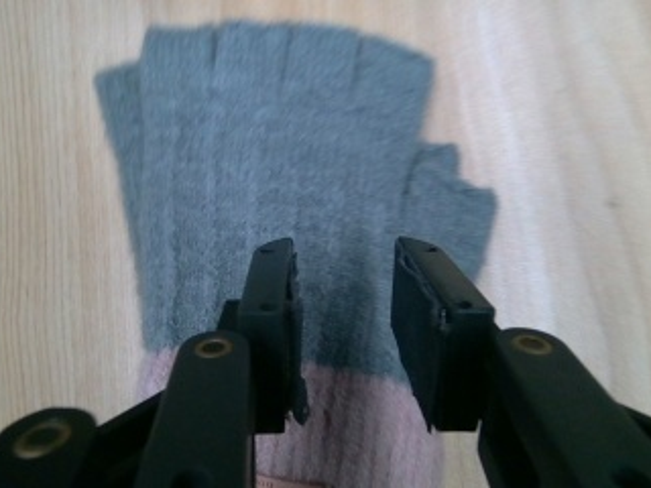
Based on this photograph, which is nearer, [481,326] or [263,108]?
[481,326]

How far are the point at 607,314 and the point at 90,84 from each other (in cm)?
18.8

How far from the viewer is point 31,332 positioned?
145mm

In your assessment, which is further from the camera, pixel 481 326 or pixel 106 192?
pixel 106 192

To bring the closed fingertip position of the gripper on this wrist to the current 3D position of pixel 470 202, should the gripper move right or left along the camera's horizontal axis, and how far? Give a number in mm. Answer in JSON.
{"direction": "right", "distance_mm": 42}

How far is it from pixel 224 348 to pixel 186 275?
0.249 feet

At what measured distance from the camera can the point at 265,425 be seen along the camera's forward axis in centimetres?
7.5

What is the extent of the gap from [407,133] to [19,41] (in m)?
0.136

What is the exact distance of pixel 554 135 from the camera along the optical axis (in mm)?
148

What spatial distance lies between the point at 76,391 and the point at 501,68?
0.179m

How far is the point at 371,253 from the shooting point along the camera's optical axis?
0.424 ft

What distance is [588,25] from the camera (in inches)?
5.85

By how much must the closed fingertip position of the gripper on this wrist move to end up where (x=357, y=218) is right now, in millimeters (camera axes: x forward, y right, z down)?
(16, 5, -14)

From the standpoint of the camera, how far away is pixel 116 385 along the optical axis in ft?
0.477

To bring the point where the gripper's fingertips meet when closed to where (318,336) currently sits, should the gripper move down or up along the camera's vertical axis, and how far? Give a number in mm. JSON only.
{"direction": "down", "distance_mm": 20}

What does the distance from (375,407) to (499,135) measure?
9.6 cm

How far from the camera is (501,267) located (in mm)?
147

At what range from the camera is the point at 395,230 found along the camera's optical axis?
0.130 meters

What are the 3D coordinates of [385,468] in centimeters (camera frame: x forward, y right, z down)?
(14.0, 1.9, 7.1)

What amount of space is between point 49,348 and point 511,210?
0.529 feet

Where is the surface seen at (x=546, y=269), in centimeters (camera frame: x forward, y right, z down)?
(14.7, 7.2, 0.8)

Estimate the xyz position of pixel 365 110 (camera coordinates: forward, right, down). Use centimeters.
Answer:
(14.0, 1.2, -4.2)

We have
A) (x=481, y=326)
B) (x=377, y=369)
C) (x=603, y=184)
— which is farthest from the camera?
(x=603, y=184)

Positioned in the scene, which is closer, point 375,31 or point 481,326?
point 481,326

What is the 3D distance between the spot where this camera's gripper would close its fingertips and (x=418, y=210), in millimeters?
34

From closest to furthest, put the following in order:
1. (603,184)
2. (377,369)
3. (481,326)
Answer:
(481,326), (377,369), (603,184)

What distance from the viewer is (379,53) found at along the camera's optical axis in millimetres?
145
